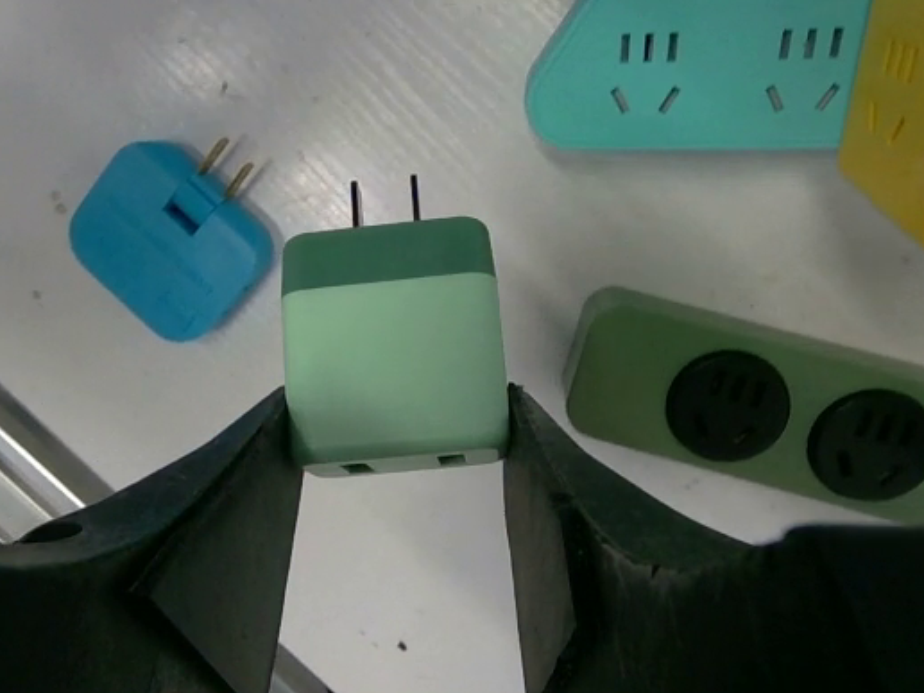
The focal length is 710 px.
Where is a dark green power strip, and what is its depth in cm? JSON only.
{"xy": [772, 409], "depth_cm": 21.5}
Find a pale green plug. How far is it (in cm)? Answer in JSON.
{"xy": [389, 337], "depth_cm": 12.6}
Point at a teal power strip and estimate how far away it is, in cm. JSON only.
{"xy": [701, 51], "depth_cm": 19.1}
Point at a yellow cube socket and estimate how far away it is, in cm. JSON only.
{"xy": [915, 106], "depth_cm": 15.5}
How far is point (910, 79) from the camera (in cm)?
15.7
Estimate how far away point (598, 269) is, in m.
0.244
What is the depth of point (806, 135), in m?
0.195
